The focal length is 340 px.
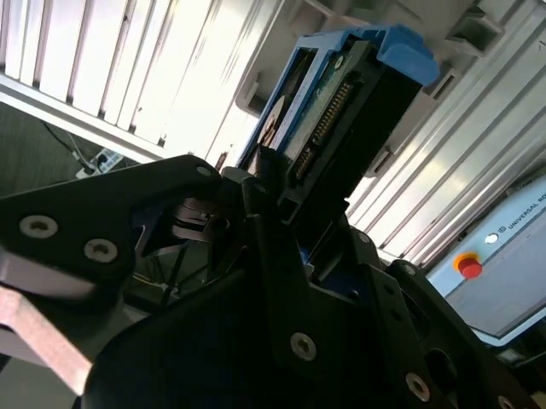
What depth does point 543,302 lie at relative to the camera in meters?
0.537

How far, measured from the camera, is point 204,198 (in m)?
0.107

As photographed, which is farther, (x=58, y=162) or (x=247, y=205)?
(x=58, y=162)

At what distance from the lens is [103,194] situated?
0.082 m

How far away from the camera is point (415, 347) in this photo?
0.259 ft

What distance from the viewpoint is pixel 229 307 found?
0.244 ft

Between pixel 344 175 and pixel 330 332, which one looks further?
pixel 344 175

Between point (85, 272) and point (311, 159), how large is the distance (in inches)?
3.16

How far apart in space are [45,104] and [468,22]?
49.9 centimetres

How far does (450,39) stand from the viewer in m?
0.351

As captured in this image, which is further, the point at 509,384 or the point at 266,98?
the point at 266,98

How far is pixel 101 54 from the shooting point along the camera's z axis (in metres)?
0.388

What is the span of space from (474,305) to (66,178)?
1.515 metres

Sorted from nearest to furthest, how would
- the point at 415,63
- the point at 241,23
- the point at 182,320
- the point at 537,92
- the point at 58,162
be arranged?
the point at 182,320
the point at 415,63
the point at 241,23
the point at 537,92
the point at 58,162

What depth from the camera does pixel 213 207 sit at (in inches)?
4.32

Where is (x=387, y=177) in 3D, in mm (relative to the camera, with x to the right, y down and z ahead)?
(160, -35, 464)

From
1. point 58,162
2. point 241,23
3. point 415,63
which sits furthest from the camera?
point 58,162

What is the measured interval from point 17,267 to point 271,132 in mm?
141

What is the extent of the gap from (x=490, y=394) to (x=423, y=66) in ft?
0.293

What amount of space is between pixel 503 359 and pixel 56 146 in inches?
96.72

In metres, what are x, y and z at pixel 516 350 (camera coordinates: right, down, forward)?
(1.330, 0.803, 1.814)

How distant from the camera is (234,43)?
37.9 cm

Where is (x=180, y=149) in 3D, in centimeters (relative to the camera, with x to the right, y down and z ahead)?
(-12.1, -7.1, 45.0)
